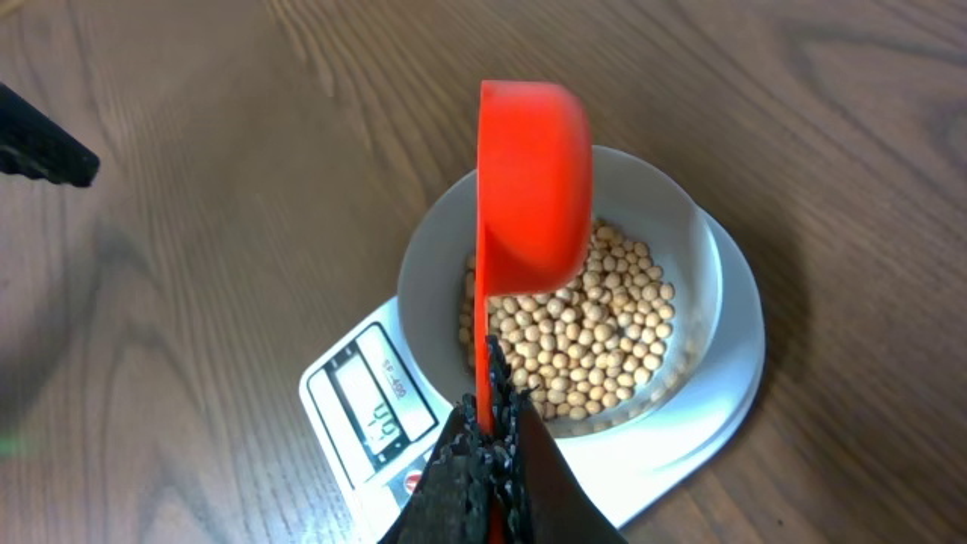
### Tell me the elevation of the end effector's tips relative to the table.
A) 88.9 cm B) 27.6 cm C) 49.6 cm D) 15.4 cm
D)

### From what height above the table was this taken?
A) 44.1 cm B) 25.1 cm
B)

